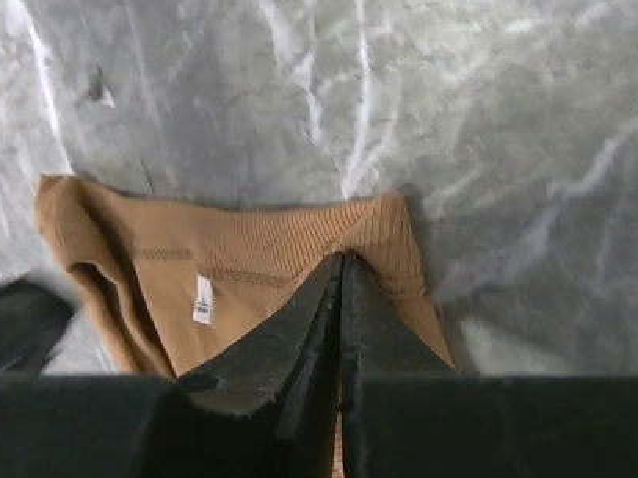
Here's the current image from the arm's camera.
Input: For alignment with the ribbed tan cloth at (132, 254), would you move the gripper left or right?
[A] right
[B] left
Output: [B]
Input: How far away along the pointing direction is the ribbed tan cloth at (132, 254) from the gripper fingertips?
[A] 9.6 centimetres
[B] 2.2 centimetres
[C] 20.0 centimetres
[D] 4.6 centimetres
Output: [D]
